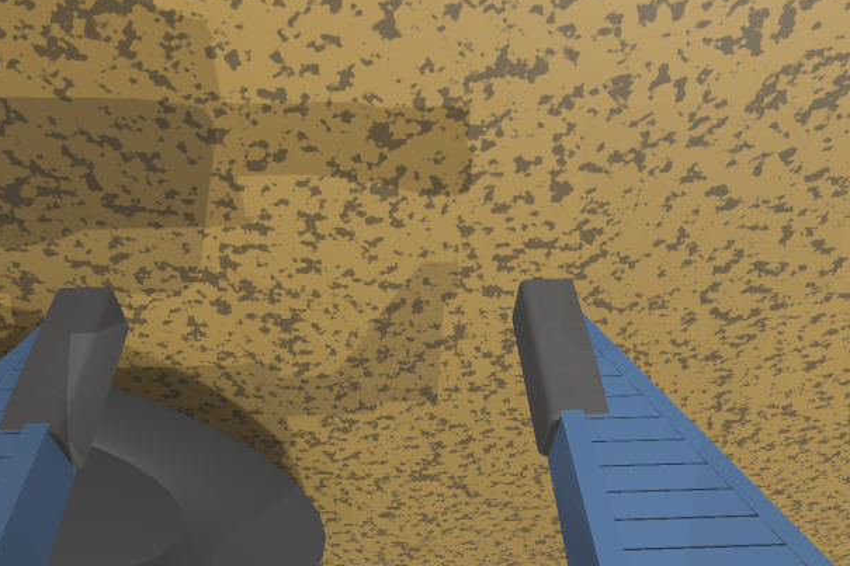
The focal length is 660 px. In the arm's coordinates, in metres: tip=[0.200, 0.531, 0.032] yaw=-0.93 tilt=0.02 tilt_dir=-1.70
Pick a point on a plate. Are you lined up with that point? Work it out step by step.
Plate: pixel (172, 492)
Where the gripper would land: (326, 191)
Error right in the image ≈ -0.057 m
Error up in the image ≈ -0.122 m
Image right, in the arm's axes = (cos(yaw), sin(yaw)) = (cos(-0.93), sin(-0.93)) = (0.598, -0.802)
Image up, in the arm's axes = (-sin(yaw), cos(yaw)) = (0.802, 0.598)
Move = error right × image right + error up × image up = -0.057 × (0.598, -0.802) + (-0.122) × (0.802, 0.598) = (-0.132, -0.027) m
New position = tip + move = (0.200, 0.531) + (-0.132, -0.027) = (0.068, 0.504) m
Length of the move = √((-0.132)² + (-0.027)²) = 0.135 m
Lined up (within 0.02 m)? 0.135 ≥ 0.02, so no
